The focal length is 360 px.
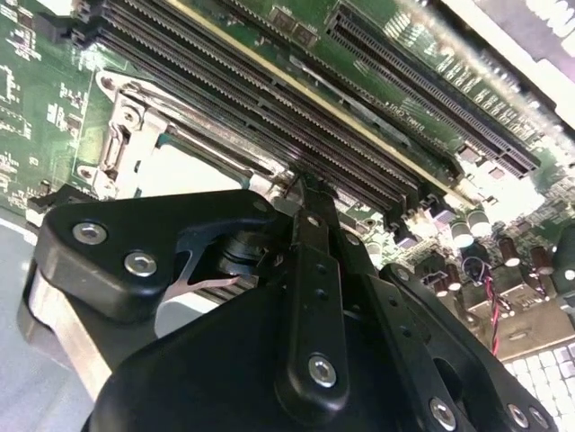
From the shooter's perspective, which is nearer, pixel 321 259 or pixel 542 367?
pixel 321 259

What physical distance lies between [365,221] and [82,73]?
5.29 inches

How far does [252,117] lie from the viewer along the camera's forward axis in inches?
5.40

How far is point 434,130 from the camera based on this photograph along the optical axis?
13.2 cm

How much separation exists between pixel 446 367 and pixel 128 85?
14.3cm

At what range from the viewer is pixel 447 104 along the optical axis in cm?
11.4

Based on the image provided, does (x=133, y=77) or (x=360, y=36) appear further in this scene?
(x=133, y=77)

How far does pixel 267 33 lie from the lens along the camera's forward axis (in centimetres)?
11.5

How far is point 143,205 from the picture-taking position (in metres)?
0.085

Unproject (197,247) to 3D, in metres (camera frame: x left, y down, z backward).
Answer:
(0.023, 0.008, -0.093)

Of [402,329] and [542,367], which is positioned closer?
[402,329]

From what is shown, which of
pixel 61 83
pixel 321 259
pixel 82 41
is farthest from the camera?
pixel 61 83

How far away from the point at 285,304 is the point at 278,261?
27 millimetres

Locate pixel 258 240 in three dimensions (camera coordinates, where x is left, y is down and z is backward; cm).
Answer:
(0.8, 0.8, -10.7)

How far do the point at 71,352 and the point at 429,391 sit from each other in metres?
0.070

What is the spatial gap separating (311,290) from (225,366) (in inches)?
1.04

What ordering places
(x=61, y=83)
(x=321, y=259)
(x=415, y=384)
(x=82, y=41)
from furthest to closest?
(x=61, y=83)
(x=82, y=41)
(x=321, y=259)
(x=415, y=384)

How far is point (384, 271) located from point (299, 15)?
0.086 meters

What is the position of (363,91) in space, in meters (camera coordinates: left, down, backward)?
(-0.027, -0.044, -0.126)

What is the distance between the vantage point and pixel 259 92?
0.130m

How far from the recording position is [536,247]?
162 mm

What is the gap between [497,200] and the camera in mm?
148

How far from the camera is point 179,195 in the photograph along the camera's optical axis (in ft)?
0.311
